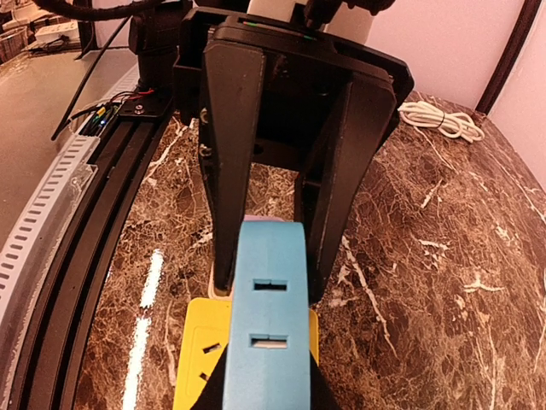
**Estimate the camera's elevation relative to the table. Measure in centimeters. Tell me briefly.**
It's 21.6 cm up.

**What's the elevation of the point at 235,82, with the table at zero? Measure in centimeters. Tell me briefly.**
It's 17.6 cm up.

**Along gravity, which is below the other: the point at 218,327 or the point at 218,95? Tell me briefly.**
The point at 218,327 is lower.

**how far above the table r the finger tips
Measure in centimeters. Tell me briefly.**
The drop is 11.2 cm.

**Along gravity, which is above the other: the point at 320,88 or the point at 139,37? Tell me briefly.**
The point at 320,88 is higher.

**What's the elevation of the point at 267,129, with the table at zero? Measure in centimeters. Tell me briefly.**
Its height is 14.1 cm.

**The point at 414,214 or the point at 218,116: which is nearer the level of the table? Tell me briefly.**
It's the point at 414,214.

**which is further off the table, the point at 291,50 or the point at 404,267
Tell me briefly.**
The point at 291,50 is higher.

